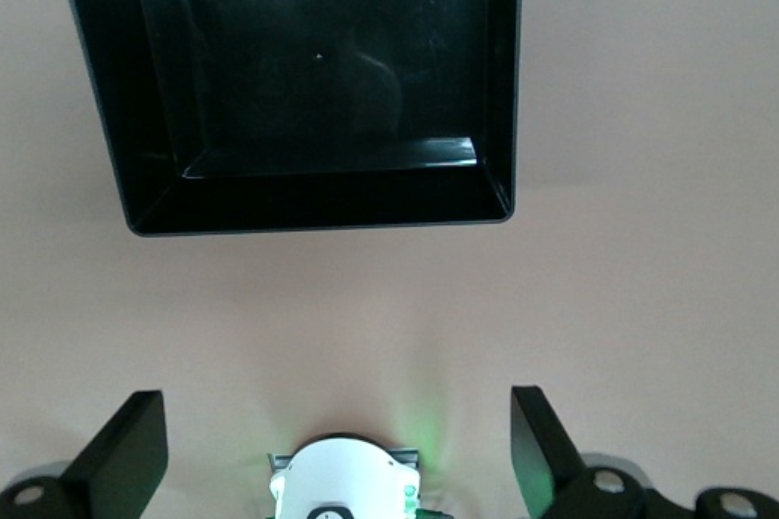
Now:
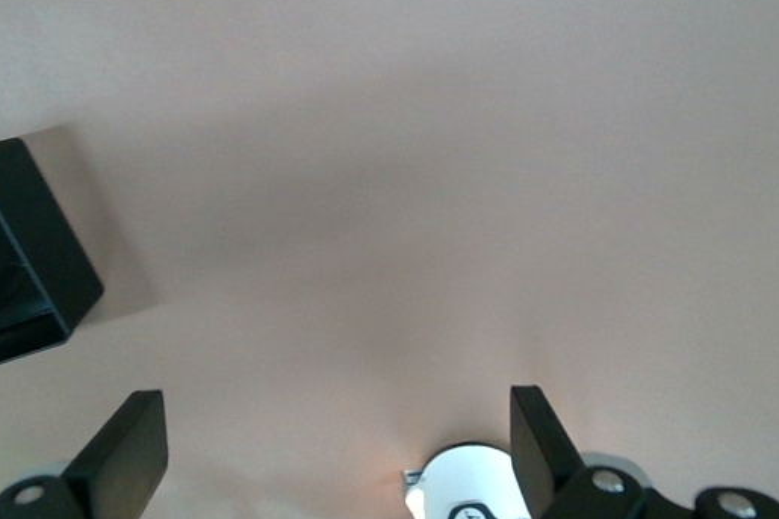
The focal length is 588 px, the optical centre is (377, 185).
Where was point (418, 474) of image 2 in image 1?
[287, 459]
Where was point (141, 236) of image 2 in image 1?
out of view
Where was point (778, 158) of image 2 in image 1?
[726, 178]
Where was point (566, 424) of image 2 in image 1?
[451, 426]
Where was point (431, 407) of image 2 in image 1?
[308, 394]
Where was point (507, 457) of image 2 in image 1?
[385, 455]
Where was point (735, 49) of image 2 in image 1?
[706, 48]
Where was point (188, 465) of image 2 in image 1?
[29, 424]
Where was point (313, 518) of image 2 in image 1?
[169, 490]
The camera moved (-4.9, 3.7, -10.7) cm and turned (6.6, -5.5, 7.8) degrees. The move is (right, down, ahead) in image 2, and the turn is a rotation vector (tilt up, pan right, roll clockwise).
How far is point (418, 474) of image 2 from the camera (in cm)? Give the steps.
Same point in image 1: (287, 459)
Lens distortion: small
Without the rotation = (287, 459) rotated by (-6.6, 5.5, -7.8) degrees = (385, 551)
Disparity in y = 551 - 474 = 77 px
Pixels from centre = 551 - 185 = 366 px
Depth = (focal length × move down - pixels from centre × move ahead) / disparity = (588 × 3.7 - 366 × (-10.7)) / 77 = (2175.6 - (-3916.2)) / 77 = 6091.8 / 77 = 79.1 cm
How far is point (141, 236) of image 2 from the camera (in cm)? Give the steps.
Same point in image 1: out of view, so can't triangulate
Depth ≈ 72.6 cm
